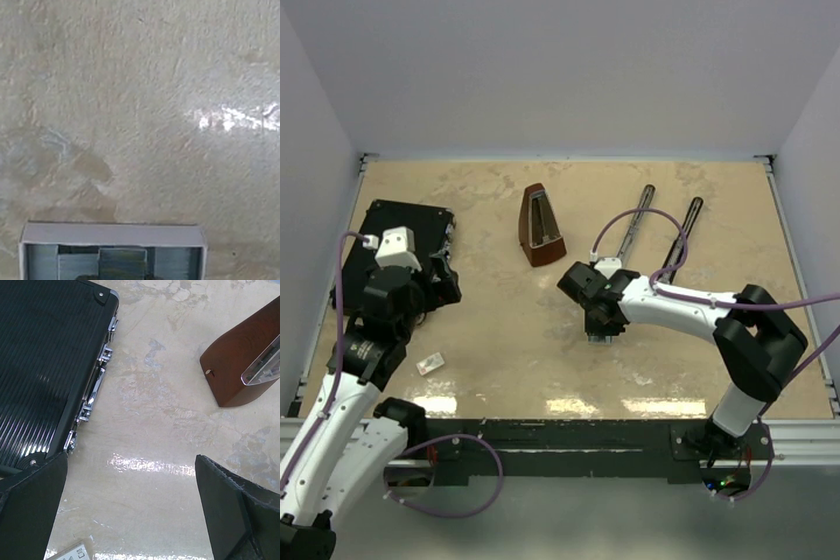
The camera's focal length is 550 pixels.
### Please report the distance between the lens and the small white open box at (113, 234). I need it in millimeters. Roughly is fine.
157

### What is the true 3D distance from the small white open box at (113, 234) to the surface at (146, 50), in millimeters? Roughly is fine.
52

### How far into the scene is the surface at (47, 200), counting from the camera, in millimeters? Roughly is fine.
161

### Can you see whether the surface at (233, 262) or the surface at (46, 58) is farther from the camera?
surface at (233, 262)

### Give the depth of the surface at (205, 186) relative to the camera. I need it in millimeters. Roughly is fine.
163

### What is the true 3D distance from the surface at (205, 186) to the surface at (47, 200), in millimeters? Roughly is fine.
47

